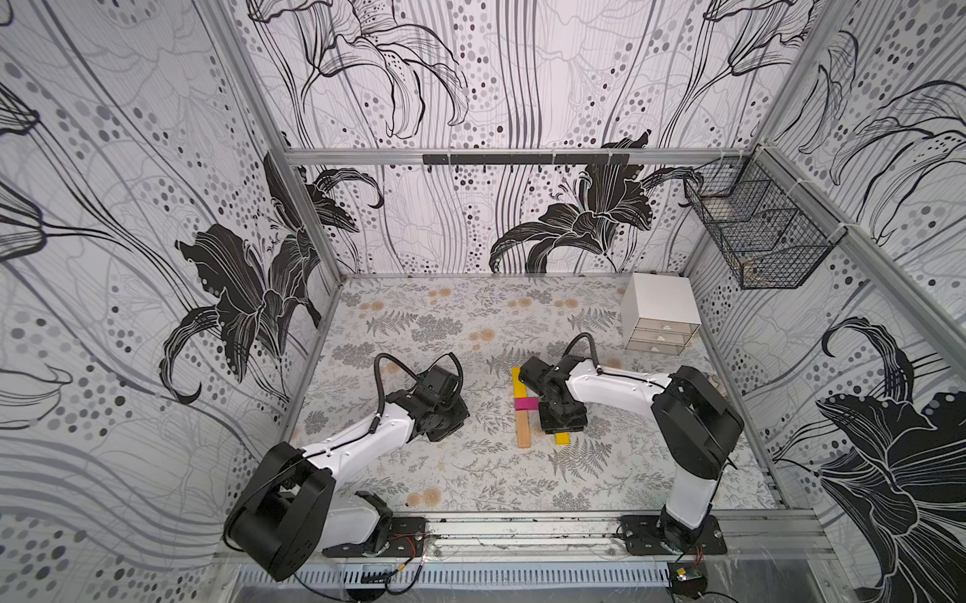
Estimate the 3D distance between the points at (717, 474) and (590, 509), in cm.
38.8
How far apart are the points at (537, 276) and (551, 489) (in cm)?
68.4
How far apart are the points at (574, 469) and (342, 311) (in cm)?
81.2
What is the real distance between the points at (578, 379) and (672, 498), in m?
0.258
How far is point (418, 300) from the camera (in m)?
1.171
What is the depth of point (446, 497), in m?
0.812
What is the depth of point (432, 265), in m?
1.246
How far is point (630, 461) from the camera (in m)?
0.852
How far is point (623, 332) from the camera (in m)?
1.080
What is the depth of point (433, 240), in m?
1.168
